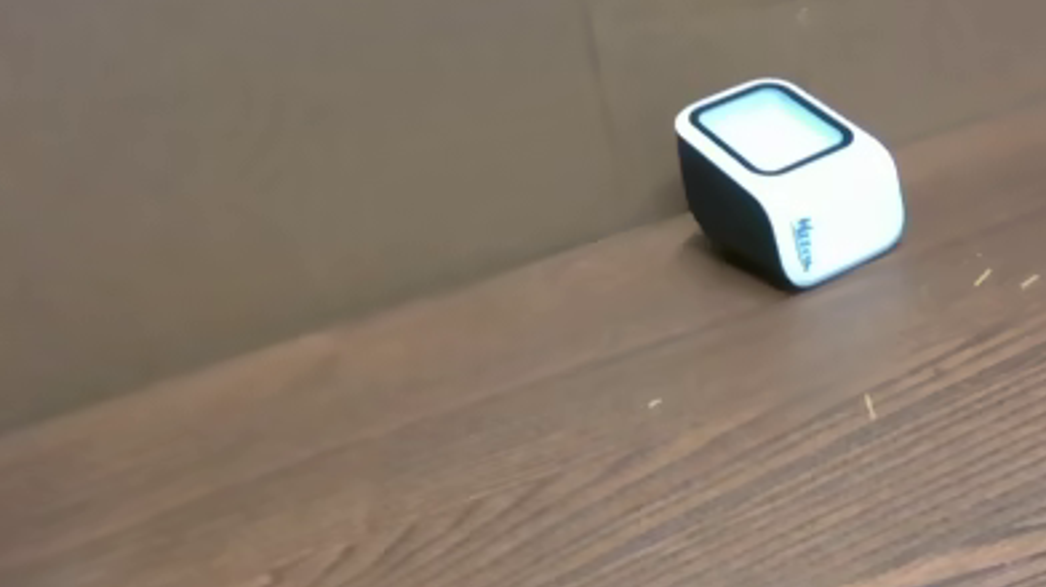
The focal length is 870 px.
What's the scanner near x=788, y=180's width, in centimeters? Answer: 11.5cm
